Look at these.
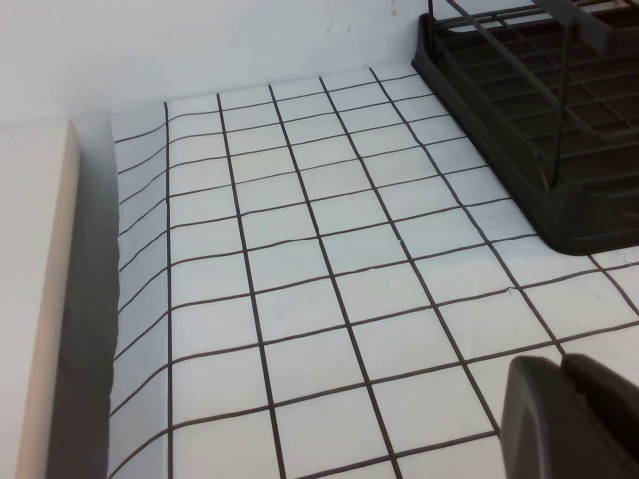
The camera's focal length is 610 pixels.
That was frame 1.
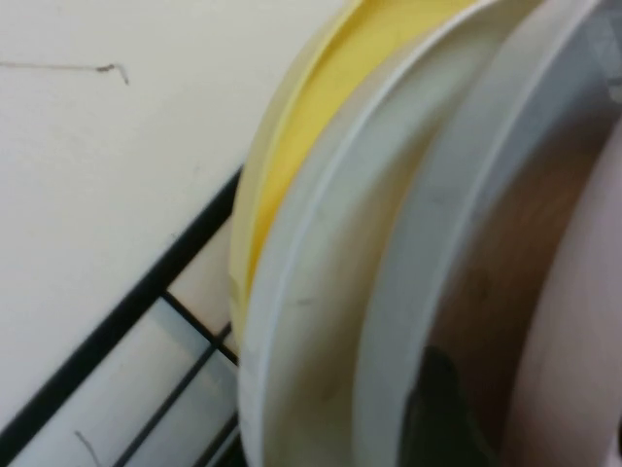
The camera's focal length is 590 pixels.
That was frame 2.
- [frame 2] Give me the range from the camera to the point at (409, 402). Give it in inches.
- approximately 3.6 inches
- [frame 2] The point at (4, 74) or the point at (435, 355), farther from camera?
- the point at (4, 74)
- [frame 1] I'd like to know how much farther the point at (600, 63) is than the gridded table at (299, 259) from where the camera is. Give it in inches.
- approximately 5.2 inches
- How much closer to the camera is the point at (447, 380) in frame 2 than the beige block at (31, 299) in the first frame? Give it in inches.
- 10.6 inches
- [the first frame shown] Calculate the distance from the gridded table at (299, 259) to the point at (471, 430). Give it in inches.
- approximately 5.7 inches
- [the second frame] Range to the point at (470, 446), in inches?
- approximately 3.1 inches
